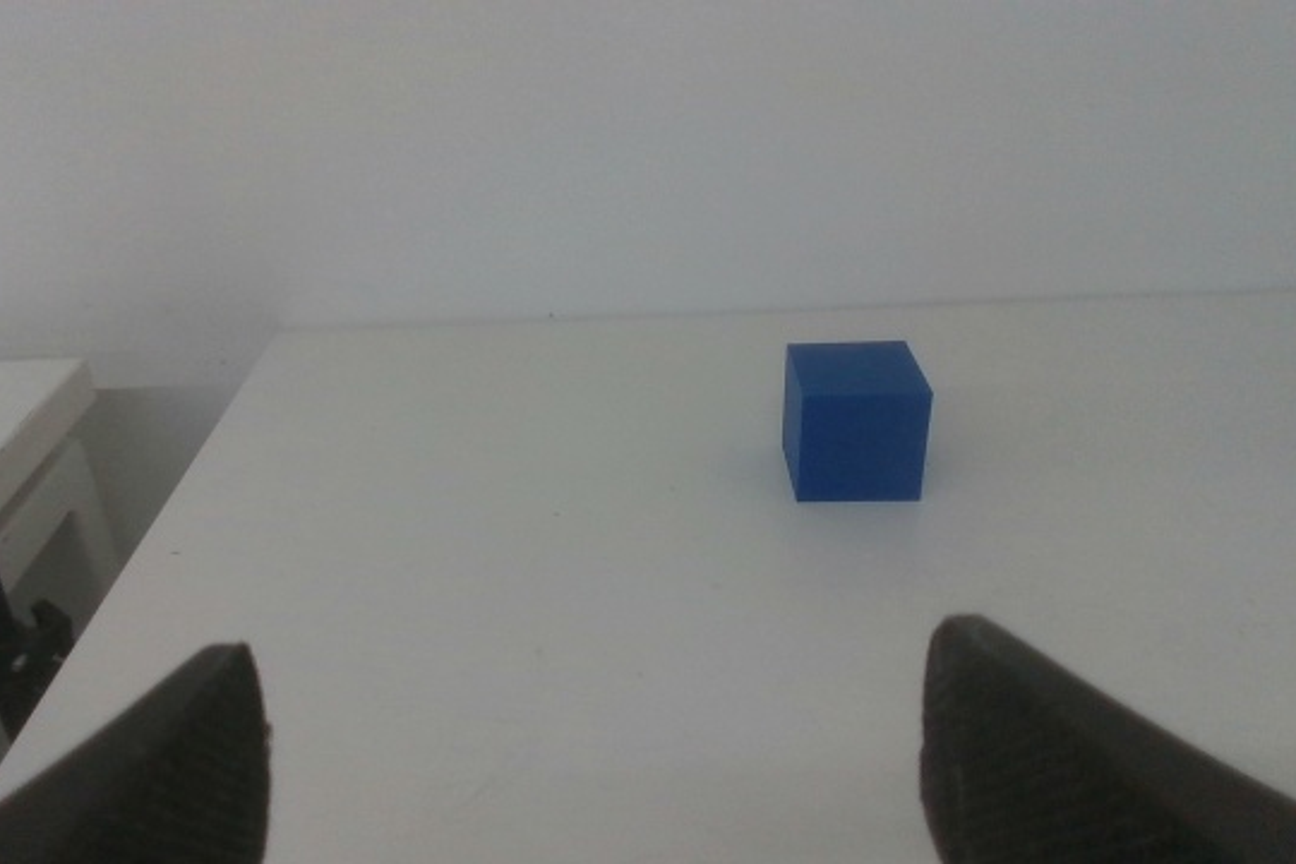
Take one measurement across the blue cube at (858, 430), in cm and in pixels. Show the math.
Actual size ≈ 6.8 cm
Endpoints: (858, 344), (858, 500)
Size in the image = 500 − 344 = 156 px
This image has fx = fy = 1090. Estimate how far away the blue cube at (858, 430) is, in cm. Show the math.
Distance from the camera = focal length × actual size ÷ size in the image = 1090 × 6.8 ÷ 156 = 47.5 cm
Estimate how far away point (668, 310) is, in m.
0.644
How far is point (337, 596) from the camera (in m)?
0.424
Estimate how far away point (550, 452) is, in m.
0.512
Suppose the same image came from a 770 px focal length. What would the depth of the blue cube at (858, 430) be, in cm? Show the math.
Distance from the camera = focal length × actual size ÷ size in the image = 770 × 6.8 ÷ 156 = 33.6 cm
